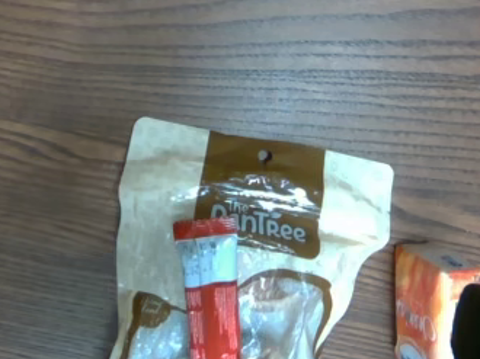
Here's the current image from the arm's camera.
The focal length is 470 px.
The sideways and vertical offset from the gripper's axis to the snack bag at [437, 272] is 12.2 cm right and 9.2 cm down.
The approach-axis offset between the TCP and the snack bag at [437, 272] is 11.5 cm.
